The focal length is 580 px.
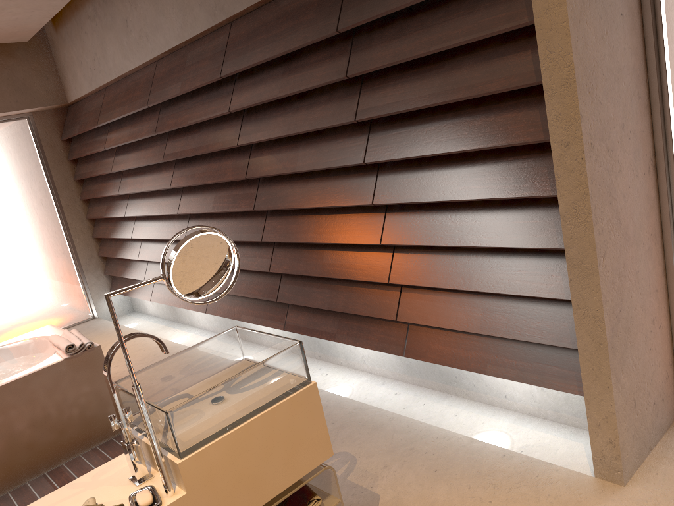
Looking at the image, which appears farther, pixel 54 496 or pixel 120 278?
pixel 120 278

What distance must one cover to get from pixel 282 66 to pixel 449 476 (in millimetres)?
2047

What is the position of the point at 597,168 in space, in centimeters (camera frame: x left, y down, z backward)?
(-78, -25, -174)

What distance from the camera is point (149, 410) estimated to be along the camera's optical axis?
1.41 metres

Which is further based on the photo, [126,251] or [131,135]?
[126,251]

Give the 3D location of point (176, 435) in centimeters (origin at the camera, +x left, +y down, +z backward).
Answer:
(37, 42, -134)

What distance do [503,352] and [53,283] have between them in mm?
4529

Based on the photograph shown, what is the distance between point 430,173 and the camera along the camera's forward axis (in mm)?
2424

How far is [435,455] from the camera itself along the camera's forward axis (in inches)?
91.6

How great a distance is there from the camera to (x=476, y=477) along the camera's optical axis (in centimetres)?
214

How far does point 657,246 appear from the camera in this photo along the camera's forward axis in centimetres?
205

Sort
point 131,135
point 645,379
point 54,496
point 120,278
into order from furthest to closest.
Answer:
point 120,278 → point 131,135 → point 645,379 → point 54,496

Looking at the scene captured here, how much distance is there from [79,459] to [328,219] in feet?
5.73

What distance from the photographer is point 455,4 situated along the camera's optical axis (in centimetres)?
212

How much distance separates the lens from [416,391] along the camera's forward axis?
302 centimetres

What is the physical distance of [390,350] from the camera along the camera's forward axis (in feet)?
9.46

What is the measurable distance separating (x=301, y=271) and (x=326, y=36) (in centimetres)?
126

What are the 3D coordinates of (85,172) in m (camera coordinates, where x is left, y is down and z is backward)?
(2.27, -0.72, -5.28)

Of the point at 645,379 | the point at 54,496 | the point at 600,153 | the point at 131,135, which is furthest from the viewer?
the point at 131,135

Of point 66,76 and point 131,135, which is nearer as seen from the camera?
point 131,135

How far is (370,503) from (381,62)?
170 centimetres

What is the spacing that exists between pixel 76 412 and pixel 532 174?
2468 mm

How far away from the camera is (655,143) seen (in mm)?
2008
